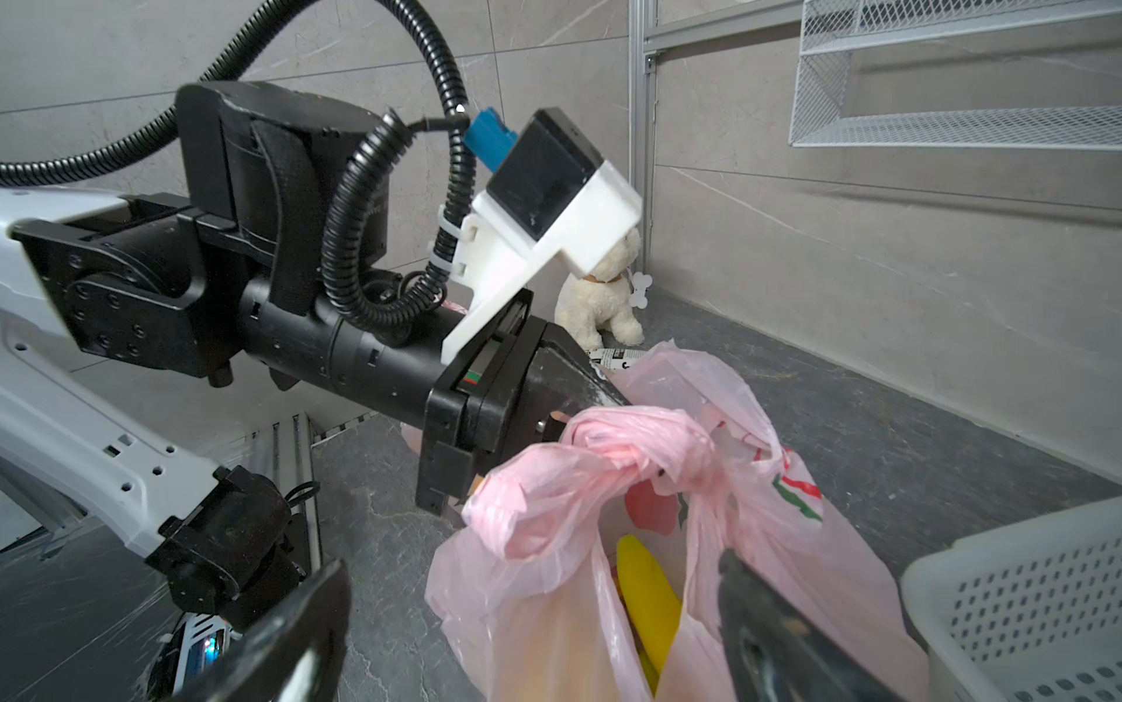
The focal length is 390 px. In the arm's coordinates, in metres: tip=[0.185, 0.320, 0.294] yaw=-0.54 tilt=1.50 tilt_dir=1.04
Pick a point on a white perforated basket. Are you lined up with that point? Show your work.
White perforated basket: at (976, 618)
Where the gripper would land if lowered vertically: below the picture
Gap right in the picture ≈ 0.265 m
Gap up in the picture ≈ 0.087 m
Picture right, in the arm's axes = (cos(yaw), sin(yaw)) = (cos(-0.54), sin(-0.54)) = (0.858, -0.514)
Picture up, in the arm's axes = (-sin(yaw), cos(yaw)) = (0.514, 0.858)
Move = gap right × picture right + gap up × picture up = 0.265 × (0.858, -0.514) + 0.087 × (0.514, 0.858) = (0.272, -0.062) m
Target = tip + move = (0.185, 0.320) + (0.272, -0.062) = (0.457, 0.258) m
Distance to move = √(0.272² + (-0.062)²) = 0.279 m
Lined up (within 0.02 m)? 0.279 ≥ 0.02, so no
